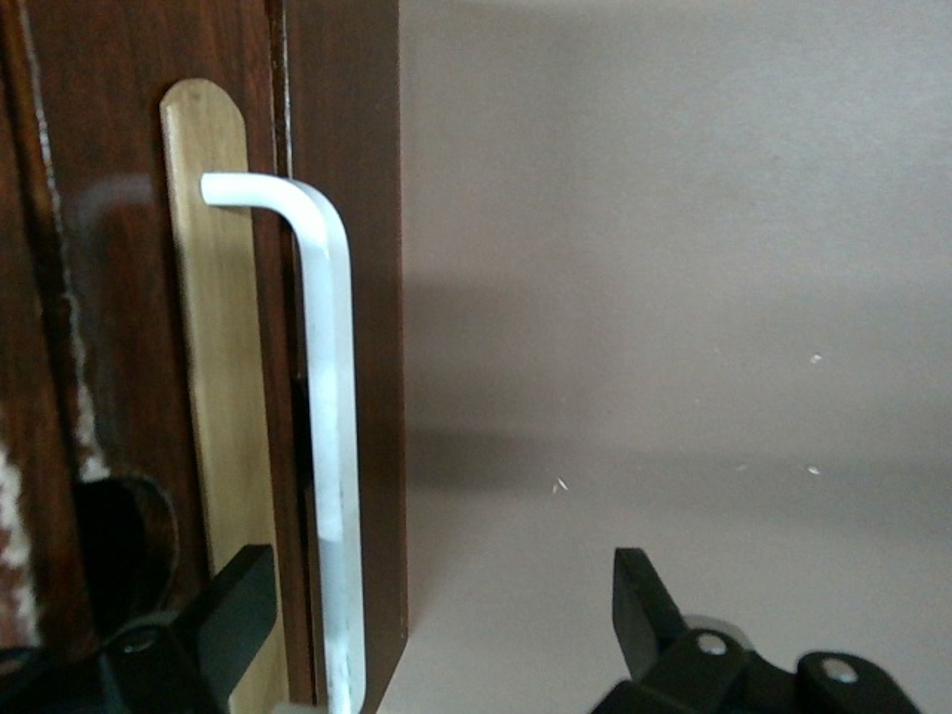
**Would lining up on the handle mean heading right? Write 1 for yes and 0 for no.**
0

**Estimate how far from the lens the handle is. No need to be exact. Don't use digits.**
one hundred thirty-five millimetres

**Tell me whether the handle is above or below the gripper axis in the wrist view, and how far. No need to be exact. Don't use digits.**
up by one hundred two millimetres

